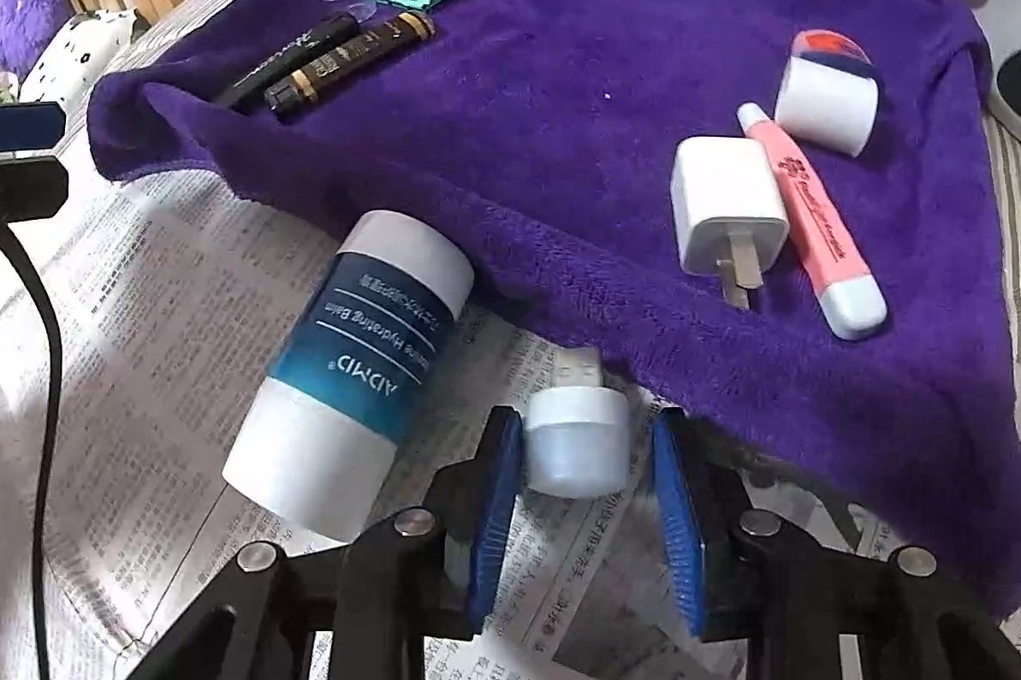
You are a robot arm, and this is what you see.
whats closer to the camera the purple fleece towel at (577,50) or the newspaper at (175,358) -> newspaper
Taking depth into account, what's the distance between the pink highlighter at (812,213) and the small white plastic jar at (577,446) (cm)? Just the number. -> 9.3
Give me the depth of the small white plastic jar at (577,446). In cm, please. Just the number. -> 10.0
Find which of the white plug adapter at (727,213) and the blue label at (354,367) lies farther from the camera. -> white plug adapter
